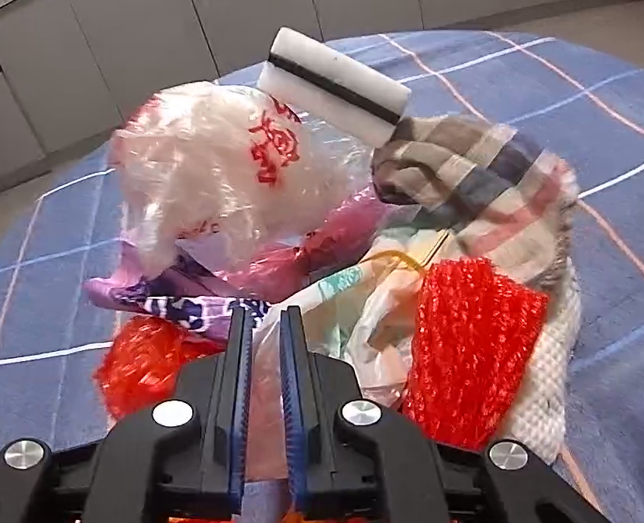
does the spot at 95,131 exceed 30 inches in distance from the camera

Yep

For this image, determine the depth of the spot at 168,28. Give it in inches.

Around 60.0 inches

Tell me how far into the scene the spot at 575,111 sits, measured from the camera. Give it in inches.

Around 12.0 inches

Range to the spot at 83,184, in inches?

Around 14.5 inches

How far from the spot at 364,49 is the spot at 86,101, in inches?

Around 62.1 inches

Estimate the distance between the camera and the spot at 364,49. Give it in inches.

Around 17.4 inches

Which has the lower depth value, the spot at 504,387 or the spot at 86,101?

The spot at 504,387

